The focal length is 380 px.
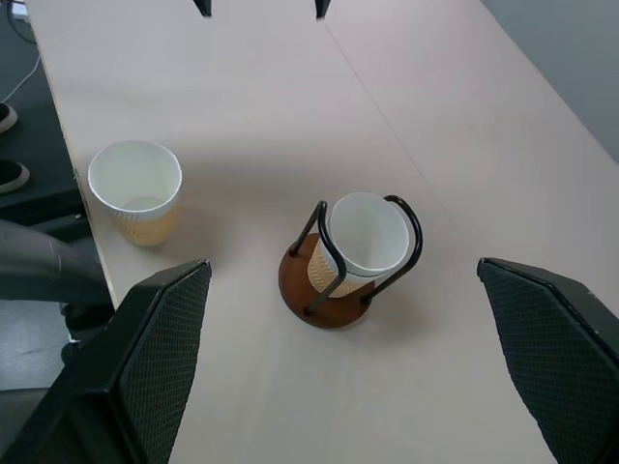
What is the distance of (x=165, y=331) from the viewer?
0.073 m

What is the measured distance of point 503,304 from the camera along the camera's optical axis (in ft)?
0.301

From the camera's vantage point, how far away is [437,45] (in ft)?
2.054

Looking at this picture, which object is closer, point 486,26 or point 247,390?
point 247,390

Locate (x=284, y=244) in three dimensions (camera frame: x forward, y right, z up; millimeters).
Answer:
(401, -20, -13)

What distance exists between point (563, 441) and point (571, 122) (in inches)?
28.82

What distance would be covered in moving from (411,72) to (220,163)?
34.2 centimetres

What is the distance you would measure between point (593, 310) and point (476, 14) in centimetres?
81.3

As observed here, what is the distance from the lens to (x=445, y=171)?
503 millimetres

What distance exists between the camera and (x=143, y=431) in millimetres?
63

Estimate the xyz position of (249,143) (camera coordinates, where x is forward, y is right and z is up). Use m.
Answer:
(0.446, -0.064, 0.103)

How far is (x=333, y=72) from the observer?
0.534 meters

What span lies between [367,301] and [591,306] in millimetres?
308

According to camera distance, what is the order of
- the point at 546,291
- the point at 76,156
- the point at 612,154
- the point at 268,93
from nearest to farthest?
the point at 546,291 → the point at 76,156 → the point at 268,93 → the point at 612,154

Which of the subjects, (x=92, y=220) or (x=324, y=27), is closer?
(x=92, y=220)

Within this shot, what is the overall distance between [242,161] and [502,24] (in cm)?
60.7

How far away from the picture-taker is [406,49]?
1.961ft

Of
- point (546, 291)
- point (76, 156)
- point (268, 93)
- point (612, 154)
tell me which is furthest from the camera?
point (612, 154)

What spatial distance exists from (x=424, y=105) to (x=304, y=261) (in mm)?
319

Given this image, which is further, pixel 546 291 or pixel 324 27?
pixel 324 27

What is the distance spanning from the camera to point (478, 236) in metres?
0.469

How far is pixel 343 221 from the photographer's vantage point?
33.8 cm

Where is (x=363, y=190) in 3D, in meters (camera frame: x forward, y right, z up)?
(0.458, 0.071, 0.049)
